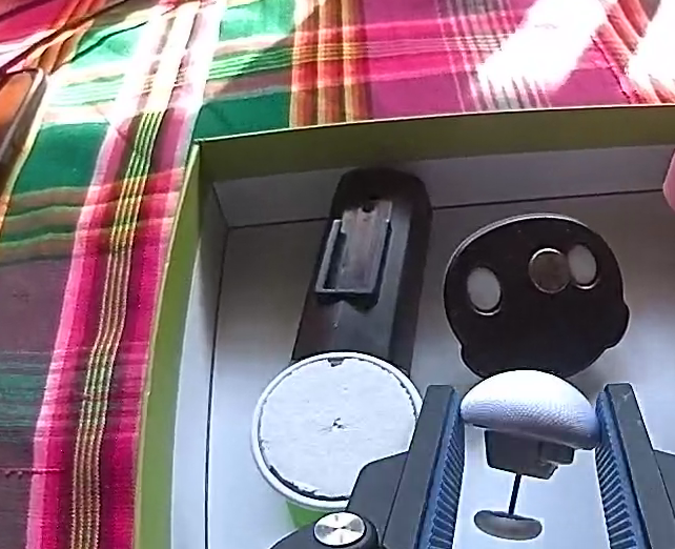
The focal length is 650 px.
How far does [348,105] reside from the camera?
23.0 centimetres

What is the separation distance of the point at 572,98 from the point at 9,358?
0.213 meters

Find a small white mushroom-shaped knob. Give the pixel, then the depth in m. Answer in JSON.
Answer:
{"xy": [528, 409], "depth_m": 0.104}

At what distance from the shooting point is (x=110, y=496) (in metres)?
0.153

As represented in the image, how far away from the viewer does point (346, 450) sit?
0.117 metres

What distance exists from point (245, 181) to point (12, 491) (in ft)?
0.365

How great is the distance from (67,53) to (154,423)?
229 millimetres

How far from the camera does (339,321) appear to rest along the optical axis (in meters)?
0.148

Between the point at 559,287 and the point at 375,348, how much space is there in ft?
0.146

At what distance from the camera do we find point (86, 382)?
175mm

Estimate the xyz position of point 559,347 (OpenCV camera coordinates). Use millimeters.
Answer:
(53, 18, 148)

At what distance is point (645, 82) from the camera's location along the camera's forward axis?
0.732 ft

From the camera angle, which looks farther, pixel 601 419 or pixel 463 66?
pixel 463 66

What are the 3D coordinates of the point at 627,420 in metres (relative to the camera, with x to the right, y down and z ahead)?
(0.047, 0.025, 0.098)

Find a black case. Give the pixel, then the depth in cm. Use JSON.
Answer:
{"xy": [361, 273], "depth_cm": 15.5}

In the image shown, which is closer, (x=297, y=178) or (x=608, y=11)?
(x=297, y=178)

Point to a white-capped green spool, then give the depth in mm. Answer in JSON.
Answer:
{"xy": [334, 441], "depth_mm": 118}

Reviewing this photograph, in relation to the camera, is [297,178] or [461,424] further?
[297,178]

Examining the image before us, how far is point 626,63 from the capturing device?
231 millimetres

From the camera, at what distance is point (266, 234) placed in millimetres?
195

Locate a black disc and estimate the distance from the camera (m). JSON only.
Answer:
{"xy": [532, 300], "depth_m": 0.148}
